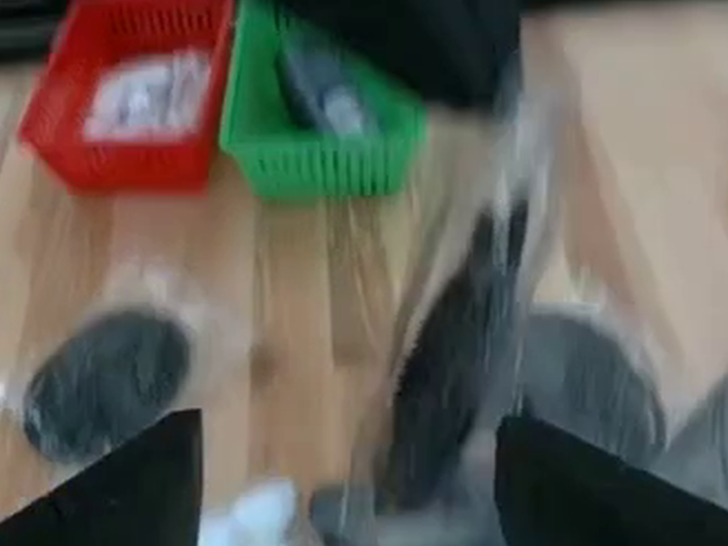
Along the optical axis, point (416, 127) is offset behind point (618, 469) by 0.32 m.
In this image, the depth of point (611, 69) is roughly 0.51 m.
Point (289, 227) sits 0.43 m from the camera.
